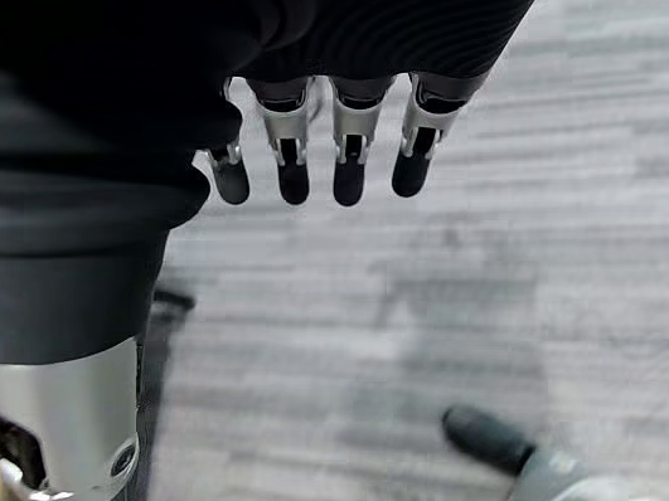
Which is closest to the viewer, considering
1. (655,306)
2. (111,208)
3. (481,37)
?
(111,208)

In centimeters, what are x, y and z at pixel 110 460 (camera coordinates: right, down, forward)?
(-4.5, 4.2, 7.9)

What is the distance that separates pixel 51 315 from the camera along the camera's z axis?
0.209ft

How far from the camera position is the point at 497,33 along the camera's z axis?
84 mm

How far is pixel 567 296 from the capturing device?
0.644 meters

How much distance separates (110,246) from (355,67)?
63 mm

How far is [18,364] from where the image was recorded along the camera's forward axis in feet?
0.214

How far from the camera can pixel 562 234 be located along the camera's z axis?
2.212 feet

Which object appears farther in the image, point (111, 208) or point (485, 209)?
point (485, 209)

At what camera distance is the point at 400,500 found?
611 mm

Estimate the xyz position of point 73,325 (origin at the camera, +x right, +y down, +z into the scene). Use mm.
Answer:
(-44, 13, 66)

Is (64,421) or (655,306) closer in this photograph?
(64,421)

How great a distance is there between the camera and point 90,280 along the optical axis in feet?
0.214

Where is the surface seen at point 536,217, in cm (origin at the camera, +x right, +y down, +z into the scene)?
(34.5, -5.7, 69.1)

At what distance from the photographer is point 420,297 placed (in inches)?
27.24

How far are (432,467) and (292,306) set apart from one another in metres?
0.350

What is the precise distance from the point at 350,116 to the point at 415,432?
600mm

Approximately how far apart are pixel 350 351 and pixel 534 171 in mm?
454

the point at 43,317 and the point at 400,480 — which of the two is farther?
the point at 400,480

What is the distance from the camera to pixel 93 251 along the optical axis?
2.47 inches

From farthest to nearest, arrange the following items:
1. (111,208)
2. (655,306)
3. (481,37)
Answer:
1. (655,306)
2. (481,37)
3. (111,208)

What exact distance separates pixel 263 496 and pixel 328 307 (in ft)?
1.093
